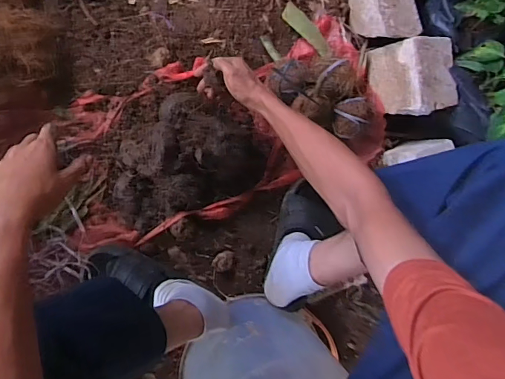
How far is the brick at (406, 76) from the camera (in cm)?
82.5
